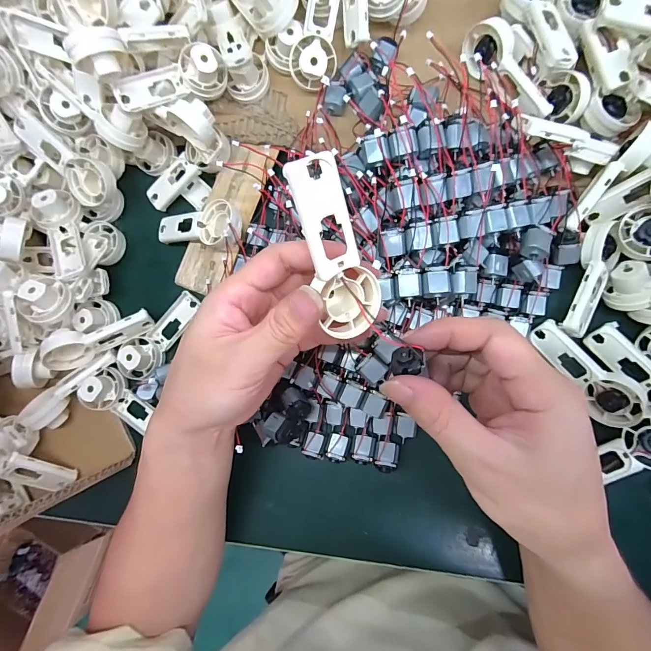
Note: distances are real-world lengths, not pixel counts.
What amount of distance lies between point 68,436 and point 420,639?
1.178 ft

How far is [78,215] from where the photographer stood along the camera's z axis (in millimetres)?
348

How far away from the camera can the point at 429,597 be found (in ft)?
1.133

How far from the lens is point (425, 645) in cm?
29.7

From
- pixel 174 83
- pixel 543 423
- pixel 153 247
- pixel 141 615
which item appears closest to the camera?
pixel 543 423

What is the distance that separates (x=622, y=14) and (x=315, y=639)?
503mm

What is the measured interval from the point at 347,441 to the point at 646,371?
0.760 ft

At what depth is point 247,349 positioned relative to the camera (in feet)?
0.624

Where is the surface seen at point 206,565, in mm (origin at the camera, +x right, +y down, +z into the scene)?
(-90, 182, 282)

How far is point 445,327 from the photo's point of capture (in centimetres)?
18.4

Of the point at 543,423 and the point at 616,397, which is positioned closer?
the point at 543,423

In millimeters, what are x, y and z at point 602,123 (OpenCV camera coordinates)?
(213, -156, 287)

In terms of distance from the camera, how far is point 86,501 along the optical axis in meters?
0.350

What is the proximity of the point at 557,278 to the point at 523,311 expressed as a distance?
0.038m

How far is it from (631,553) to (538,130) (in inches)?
13.81

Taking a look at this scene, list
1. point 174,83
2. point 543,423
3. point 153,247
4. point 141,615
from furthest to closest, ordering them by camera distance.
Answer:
point 153,247 → point 174,83 → point 141,615 → point 543,423

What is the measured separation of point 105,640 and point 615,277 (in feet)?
1.497

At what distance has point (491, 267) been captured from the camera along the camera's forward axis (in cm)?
29.3

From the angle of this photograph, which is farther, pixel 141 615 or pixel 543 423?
pixel 141 615

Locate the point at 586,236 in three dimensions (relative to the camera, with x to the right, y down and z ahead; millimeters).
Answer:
(203, -69, 288)

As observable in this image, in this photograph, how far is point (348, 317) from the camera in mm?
210

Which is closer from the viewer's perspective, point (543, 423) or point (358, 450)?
point (543, 423)

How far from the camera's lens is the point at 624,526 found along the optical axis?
0.313 meters
